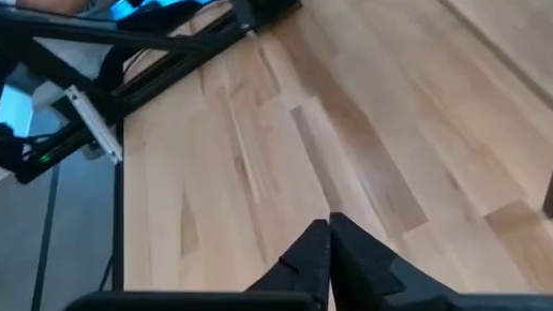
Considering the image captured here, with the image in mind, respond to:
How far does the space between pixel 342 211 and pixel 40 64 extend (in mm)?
543

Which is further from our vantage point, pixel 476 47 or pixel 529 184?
pixel 476 47

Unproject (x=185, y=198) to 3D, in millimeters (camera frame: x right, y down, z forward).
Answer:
(-133, 64, 518)

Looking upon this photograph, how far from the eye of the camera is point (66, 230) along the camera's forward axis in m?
2.00

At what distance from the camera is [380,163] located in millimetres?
390

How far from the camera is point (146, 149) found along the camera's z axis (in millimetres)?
626

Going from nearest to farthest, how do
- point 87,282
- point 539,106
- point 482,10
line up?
point 482,10 < point 539,106 < point 87,282

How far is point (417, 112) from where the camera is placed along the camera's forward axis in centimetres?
39.8

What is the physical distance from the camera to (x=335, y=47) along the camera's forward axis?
51.6cm

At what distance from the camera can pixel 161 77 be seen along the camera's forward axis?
68.3cm

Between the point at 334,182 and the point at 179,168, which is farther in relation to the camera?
the point at 179,168

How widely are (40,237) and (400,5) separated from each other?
2.35m

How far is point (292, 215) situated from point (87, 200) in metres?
1.98

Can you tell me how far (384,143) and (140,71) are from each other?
566 millimetres

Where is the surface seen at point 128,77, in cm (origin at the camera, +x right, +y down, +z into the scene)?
(-31.8, -16.6, 76.4)

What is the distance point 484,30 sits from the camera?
23.6 cm

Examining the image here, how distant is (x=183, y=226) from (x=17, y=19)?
15.49 inches

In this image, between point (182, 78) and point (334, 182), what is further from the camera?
point (182, 78)

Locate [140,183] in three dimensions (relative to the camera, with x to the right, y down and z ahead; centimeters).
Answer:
(-22.5, 4.8, 58.6)

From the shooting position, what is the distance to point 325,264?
72 millimetres

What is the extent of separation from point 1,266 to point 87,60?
2.13 meters

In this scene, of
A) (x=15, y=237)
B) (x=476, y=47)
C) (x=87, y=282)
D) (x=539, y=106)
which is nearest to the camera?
(x=539, y=106)

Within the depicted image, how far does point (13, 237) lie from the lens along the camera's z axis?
2239 mm
